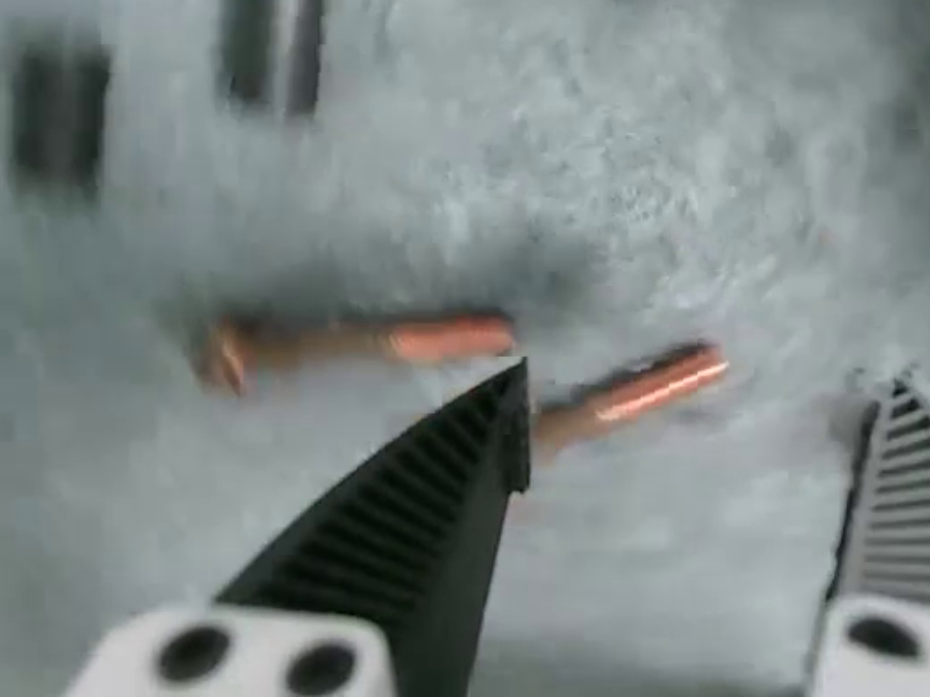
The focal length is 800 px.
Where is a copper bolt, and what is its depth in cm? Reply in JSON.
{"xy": [238, 350], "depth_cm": 18.7}
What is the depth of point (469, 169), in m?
0.177
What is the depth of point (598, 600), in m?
0.210
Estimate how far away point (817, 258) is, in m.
0.176
